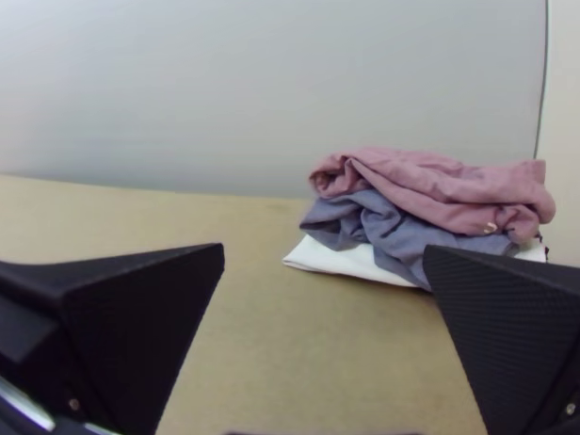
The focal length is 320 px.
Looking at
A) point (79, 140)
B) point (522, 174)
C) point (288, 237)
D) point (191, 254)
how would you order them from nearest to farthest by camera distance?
point (191, 254), point (522, 174), point (288, 237), point (79, 140)

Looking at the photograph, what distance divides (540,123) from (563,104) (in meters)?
0.085

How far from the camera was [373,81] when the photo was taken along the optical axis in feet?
1.803

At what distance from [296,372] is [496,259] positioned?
0.205 meters

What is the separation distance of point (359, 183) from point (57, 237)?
0.423 m

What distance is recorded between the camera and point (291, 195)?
63.4 cm

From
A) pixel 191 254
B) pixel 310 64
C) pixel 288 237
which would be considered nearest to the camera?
pixel 191 254

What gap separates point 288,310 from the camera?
0.306 m

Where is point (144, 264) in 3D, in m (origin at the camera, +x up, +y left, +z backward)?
(-0.012, 0.034, -0.070)

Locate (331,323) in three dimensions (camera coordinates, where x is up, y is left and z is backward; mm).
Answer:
(-99, -37, -288)

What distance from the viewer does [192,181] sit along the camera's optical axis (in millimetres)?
621

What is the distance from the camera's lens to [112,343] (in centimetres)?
5.7

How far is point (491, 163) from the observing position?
612mm

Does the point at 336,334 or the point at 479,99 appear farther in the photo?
the point at 479,99

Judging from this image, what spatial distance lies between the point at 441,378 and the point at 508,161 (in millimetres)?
603

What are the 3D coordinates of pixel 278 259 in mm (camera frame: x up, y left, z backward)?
(-51, 15, -391)

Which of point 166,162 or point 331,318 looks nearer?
point 331,318

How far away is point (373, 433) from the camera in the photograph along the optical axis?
179 millimetres

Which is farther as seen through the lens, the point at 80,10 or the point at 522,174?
the point at 80,10

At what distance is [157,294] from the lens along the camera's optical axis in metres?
0.073

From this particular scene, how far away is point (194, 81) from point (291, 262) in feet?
1.287

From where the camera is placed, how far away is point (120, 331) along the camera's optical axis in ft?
0.197

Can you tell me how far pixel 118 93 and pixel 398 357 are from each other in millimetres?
643
